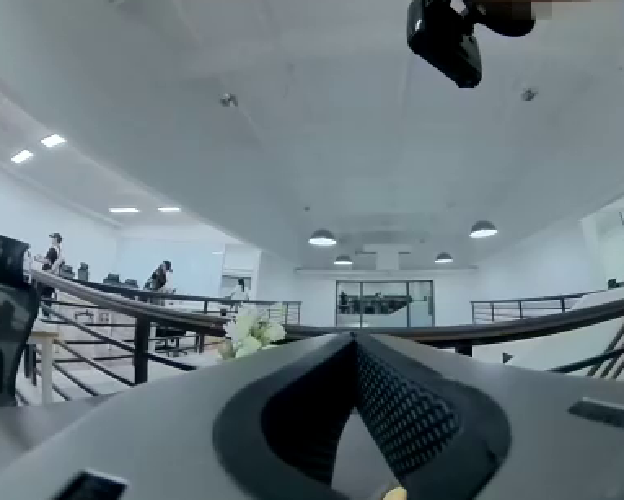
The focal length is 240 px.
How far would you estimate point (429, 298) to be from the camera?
613.5 cm

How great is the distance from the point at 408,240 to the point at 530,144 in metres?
4.250

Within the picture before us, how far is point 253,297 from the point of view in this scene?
5.761 meters

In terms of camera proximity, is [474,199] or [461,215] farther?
[461,215]

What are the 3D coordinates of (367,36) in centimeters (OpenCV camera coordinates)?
(47.2, -207.7, 181.6)

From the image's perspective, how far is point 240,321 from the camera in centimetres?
64.1

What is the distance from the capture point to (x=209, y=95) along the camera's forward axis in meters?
2.751

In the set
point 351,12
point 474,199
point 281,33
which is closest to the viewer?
point 351,12

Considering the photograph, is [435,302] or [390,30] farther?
[435,302]

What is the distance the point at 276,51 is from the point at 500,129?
315.0cm

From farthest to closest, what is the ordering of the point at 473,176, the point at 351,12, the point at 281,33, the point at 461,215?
the point at 461,215, the point at 473,176, the point at 281,33, the point at 351,12

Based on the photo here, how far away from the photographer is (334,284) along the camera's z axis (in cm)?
702.5

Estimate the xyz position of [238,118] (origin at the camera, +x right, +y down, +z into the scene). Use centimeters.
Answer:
(-108.5, -180.7, 314.2)

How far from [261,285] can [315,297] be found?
5.856 ft

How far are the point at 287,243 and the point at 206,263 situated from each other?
6.628ft

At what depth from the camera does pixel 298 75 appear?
2.408 m

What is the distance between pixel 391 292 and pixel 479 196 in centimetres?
342.8

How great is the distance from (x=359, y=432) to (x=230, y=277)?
5.786m

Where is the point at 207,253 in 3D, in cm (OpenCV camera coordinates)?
(-254.1, 11.9, 597.5)

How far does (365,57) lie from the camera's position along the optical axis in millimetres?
2061

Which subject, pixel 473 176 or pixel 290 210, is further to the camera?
pixel 290 210

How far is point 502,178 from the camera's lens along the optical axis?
11.586 ft

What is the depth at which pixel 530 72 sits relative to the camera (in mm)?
1618
